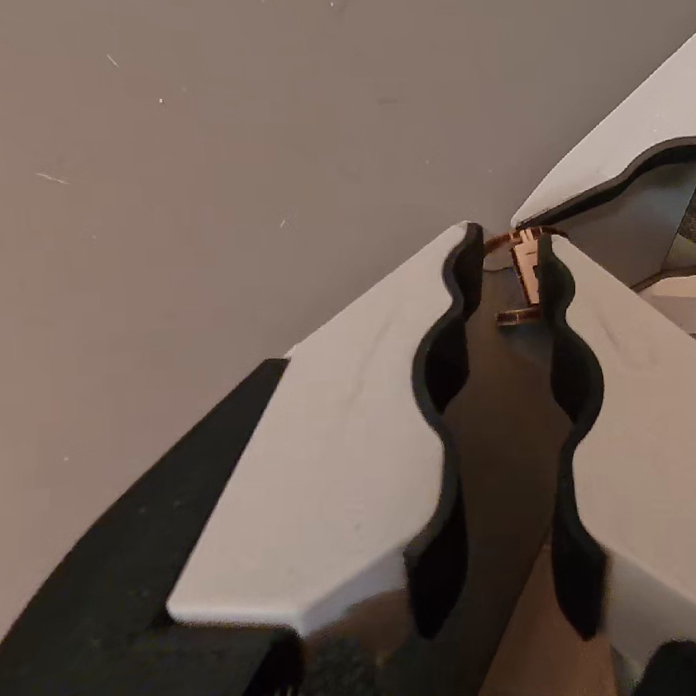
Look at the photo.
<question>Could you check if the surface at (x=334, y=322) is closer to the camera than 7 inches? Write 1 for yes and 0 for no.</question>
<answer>1</answer>
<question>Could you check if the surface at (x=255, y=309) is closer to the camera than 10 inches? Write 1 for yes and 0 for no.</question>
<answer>1</answer>
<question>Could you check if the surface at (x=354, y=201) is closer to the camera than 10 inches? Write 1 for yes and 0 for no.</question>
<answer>1</answer>
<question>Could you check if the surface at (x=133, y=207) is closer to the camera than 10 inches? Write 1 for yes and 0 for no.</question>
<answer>1</answer>
